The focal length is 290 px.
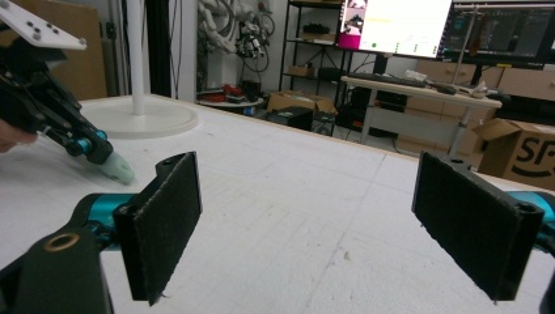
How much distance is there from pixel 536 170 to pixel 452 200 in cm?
176.7

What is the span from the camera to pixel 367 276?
0.217 meters

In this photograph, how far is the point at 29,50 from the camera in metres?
0.268

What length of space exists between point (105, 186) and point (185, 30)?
192.1 centimetres

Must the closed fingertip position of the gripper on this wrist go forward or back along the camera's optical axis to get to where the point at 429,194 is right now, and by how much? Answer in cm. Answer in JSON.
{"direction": "back", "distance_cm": 1.8}

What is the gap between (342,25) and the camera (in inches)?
69.22

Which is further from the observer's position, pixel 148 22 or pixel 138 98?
pixel 148 22

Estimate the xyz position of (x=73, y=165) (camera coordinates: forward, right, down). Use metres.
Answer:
(0.334, -0.240, 0.011)

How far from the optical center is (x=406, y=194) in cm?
35.3

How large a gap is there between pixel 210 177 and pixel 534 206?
31.3 cm

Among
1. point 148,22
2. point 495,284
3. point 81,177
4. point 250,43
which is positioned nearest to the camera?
point 495,284

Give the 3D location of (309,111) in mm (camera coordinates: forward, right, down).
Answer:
(1977, 223, -310)

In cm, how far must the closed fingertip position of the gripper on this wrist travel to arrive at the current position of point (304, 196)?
21.4

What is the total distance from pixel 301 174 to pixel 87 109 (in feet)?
1.423

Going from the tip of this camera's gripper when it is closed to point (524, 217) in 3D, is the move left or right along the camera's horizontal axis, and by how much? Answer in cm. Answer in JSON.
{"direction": "right", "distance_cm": 4.5}

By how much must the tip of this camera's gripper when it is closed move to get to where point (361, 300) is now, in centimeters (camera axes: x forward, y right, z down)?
(8.4, 5.0, 9.3)

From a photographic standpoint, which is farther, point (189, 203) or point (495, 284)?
point (189, 203)

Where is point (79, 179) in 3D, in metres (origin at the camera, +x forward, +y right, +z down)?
(0.306, -0.215, 0.025)

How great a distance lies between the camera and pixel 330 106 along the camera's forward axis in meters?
2.770

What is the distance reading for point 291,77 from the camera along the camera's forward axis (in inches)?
133.85

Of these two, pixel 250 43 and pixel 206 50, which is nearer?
pixel 206 50

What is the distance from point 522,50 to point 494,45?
12.8 cm

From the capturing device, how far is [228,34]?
2821 millimetres

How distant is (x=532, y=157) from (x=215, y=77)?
2577 millimetres

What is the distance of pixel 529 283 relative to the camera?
0.229 m

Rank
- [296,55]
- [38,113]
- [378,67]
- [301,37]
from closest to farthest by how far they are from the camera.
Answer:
[38,113], [378,67], [301,37], [296,55]

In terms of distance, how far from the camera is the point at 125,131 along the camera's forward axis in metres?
0.433
